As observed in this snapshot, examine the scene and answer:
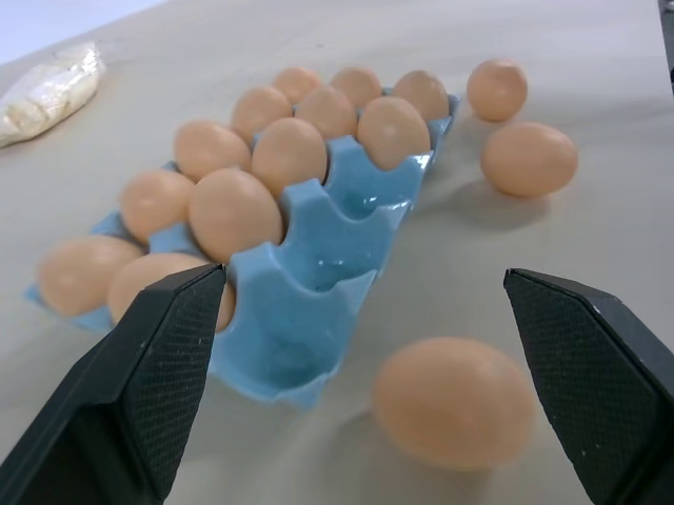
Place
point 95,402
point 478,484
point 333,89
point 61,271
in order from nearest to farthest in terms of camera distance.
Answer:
point 95,402
point 478,484
point 61,271
point 333,89

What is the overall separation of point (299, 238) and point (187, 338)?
113 mm

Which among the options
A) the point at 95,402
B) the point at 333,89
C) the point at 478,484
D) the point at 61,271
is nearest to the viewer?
the point at 95,402

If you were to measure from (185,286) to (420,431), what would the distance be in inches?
3.04

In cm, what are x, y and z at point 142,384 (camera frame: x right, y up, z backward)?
(-2.9, -1.9, -6.1)

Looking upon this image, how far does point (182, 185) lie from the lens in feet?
0.648

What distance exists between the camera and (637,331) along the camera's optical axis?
0.215ft

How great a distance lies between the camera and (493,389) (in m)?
0.114

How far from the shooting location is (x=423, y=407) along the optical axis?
11.7 cm

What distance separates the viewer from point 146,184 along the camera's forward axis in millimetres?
192

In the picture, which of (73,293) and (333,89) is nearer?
(73,293)

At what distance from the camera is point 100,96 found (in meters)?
0.462

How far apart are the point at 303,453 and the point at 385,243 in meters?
0.089

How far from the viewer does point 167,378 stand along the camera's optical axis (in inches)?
2.73

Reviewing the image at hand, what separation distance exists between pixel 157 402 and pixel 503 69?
293mm

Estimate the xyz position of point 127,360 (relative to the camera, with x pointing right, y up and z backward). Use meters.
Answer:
(-0.031, -0.016, -0.061)

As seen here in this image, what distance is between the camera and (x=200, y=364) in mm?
86

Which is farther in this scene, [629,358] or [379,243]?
[379,243]

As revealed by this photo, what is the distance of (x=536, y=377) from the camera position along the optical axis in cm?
8.9

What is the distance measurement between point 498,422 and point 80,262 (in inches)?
6.48

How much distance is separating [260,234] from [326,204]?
3.4cm

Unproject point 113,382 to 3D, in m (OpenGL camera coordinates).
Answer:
(-0.031, -0.018, -0.058)

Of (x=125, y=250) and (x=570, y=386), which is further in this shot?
(x=125, y=250)
